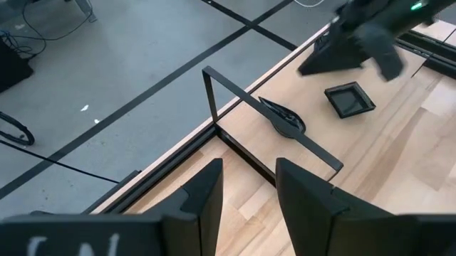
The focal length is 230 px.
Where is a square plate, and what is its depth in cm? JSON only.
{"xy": [350, 99], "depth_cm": 40.4}
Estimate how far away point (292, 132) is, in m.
0.239
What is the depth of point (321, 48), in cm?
29.7
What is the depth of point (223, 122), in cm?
41.5
